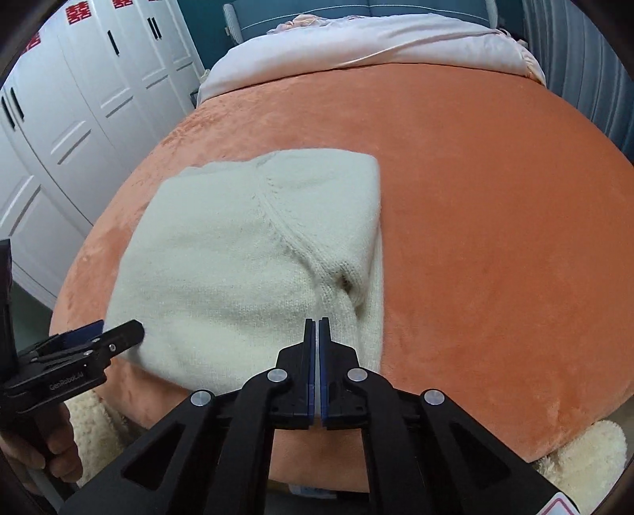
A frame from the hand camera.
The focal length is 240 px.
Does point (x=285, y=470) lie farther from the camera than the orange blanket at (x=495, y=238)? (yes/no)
no

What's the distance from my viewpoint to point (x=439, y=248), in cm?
About 21.0 cm from the camera.

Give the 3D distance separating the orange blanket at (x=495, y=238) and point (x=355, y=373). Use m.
0.217 m

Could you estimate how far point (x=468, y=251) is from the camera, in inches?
Its depth is about 7.9 in.

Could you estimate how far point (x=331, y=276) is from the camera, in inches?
Roughly 5.6 in from the viewpoint.

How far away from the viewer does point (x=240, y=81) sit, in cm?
Estimated at 74.6 cm.

